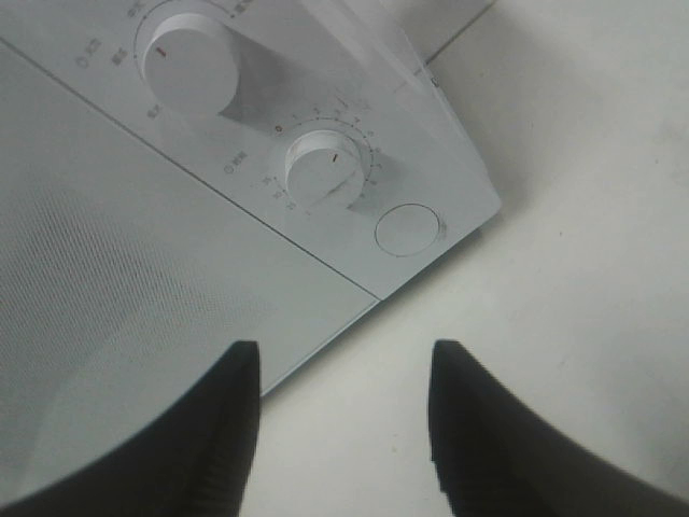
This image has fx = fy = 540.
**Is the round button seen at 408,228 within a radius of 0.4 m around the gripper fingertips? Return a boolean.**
true

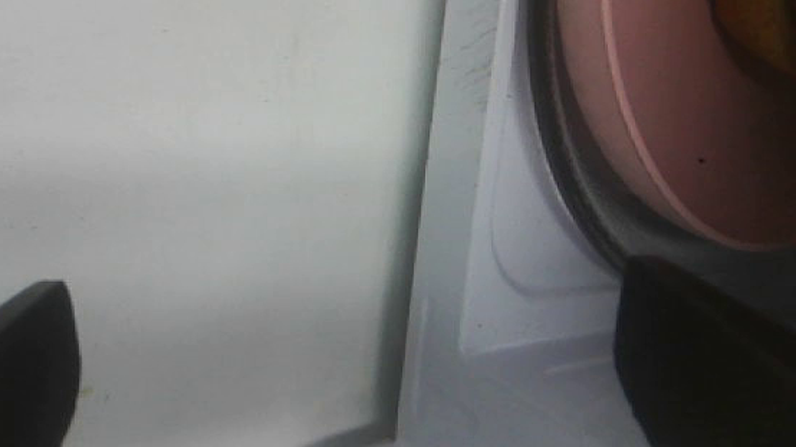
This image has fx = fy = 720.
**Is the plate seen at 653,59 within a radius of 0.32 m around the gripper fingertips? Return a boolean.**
true

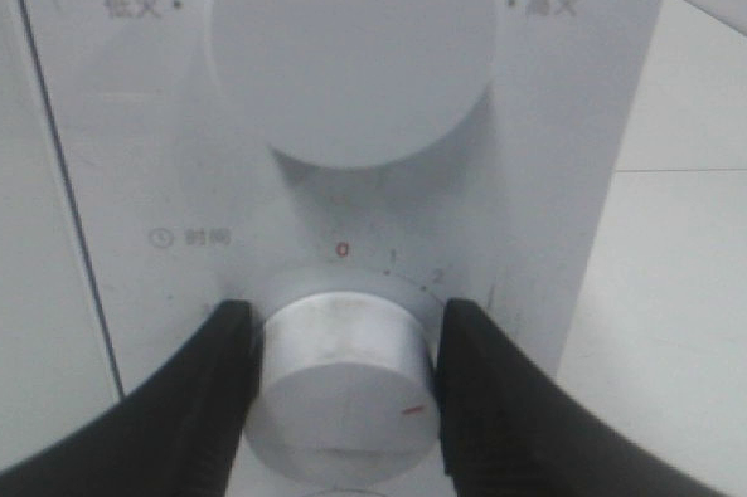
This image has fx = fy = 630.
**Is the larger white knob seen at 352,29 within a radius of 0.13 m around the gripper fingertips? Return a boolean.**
true

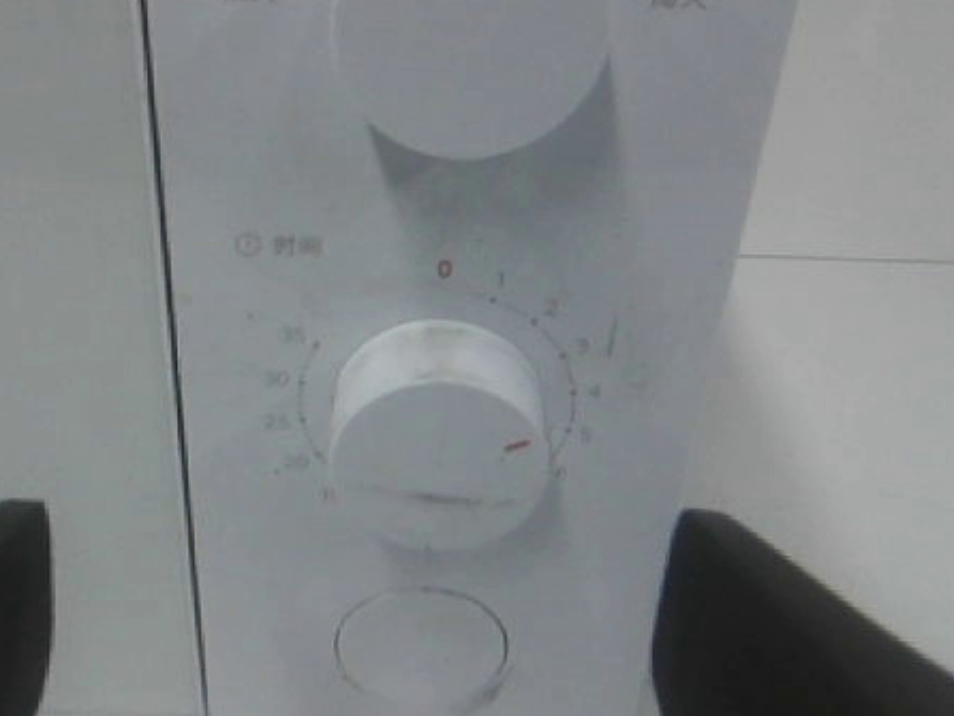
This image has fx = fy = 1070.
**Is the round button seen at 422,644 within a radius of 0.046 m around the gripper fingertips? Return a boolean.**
false

